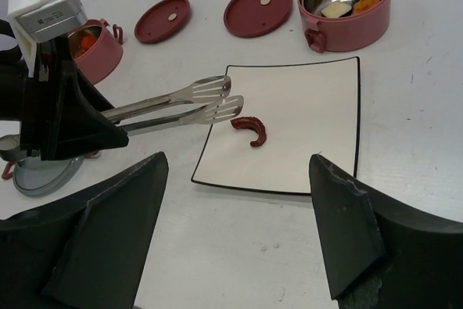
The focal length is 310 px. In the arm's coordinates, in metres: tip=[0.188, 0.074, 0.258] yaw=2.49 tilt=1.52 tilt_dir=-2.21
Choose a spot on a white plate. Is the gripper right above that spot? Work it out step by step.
White plate: pixel (306, 105)
Going straight down, the gripper lands at: (310, 266)
Error right in the picture ≈ 0.022 m
Error up in the picture ≈ 0.215 m
Picture right, in the arm's axes = (cos(yaw), sin(yaw)) = (cos(2.49), sin(2.49)) = (-0.795, 0.606)
Picture up, in the arm's axes = (-sin(yaw), cos(yaw)) = (-0.606, -0.795)
Move = error right × picture right + error up × picture up = 0.022 × (-0.795, 0.606) + 0.215 × (-0.606, -0.795) = (-0.148, -0.158) m
Goal = tip + move = (0.188, 0.074) + (-0.148, -0.158) = (0.040, -0.084) m
Distance to move = √((-0.148)² + (-0.158)²) = 0.216 m
Lined up (within 0.02 m)? 0.216 ≥ 0.02, so no
